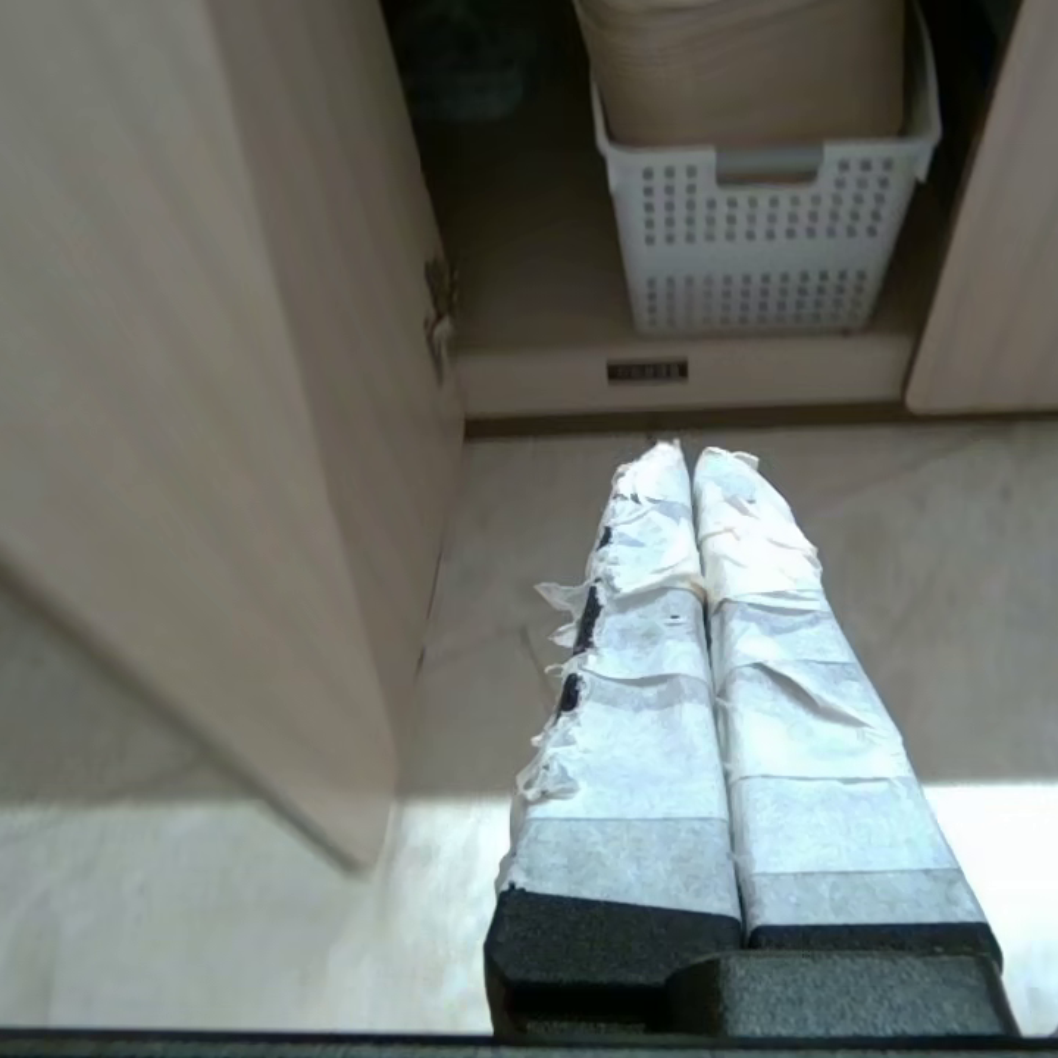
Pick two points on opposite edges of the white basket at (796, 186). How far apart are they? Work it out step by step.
Real size ≈ 24.7 cm
Edge pixels: (617, 224), (930, 159)
Size in pixels = √((930 − 617)² + (224 − 159)²) = 320 px
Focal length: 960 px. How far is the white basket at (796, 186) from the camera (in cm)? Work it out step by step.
Depth = focal length × real size / size in pixels = 960 × 24.7 / 320 = 74.1 cm
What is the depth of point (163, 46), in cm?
39.9
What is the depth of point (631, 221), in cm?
77.8
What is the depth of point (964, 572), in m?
0.829
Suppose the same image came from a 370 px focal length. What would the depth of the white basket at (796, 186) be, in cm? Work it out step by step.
Depth = focal length × real size / size in pixels = 370 × 24.7 / 320 = 28.6 cm
